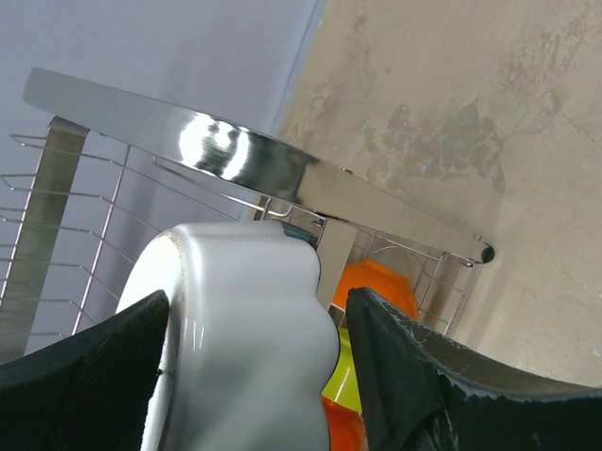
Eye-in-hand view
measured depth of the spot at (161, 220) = 575 mm.
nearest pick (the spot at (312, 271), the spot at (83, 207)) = The spot at (312, 271).
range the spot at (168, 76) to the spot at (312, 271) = 451 mm.
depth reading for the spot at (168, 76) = 509 mm.
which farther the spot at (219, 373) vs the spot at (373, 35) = The spot at (373, 35).
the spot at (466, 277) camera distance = 475 mm.
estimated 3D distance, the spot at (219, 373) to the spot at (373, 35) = 562 mm.
